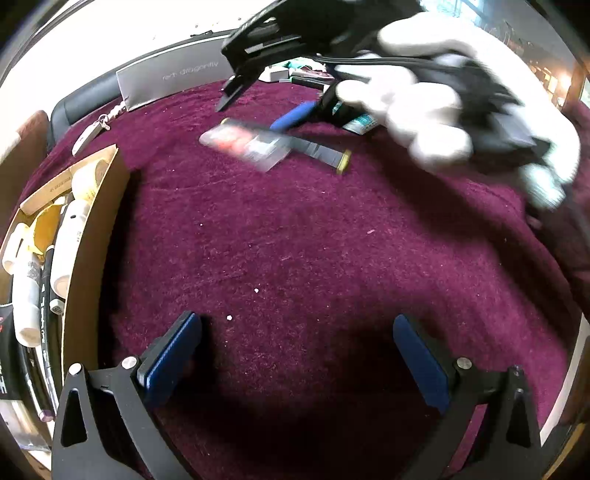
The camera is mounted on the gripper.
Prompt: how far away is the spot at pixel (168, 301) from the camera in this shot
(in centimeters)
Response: 11.4 cm

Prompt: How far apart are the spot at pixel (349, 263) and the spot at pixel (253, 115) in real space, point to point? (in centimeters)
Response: 21.8 cm

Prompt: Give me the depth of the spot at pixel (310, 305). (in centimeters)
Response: 11.9 cm

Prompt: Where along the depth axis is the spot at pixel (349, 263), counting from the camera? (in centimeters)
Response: 13.4 cm

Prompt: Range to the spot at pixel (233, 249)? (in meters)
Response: 0.136 m

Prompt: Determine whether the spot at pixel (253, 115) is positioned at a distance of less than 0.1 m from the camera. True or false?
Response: False

